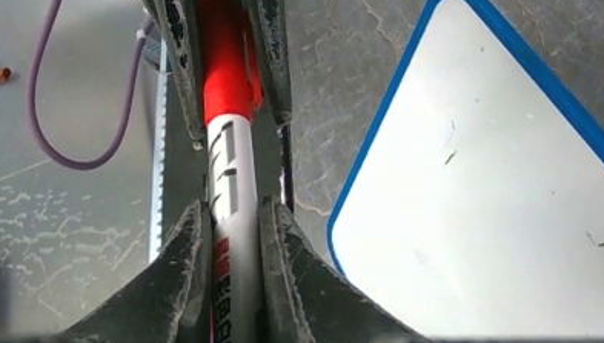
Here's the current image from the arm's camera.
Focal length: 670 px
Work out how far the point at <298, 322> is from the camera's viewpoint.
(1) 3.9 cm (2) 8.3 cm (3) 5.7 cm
(2)
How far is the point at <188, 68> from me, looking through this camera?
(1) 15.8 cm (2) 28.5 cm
(1)
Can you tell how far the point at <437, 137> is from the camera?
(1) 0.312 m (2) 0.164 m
(1)
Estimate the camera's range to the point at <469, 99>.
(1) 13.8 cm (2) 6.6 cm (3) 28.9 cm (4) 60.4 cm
(3)
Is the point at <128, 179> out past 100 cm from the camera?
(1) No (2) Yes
(1)
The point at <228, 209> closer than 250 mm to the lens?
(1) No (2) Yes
(2)
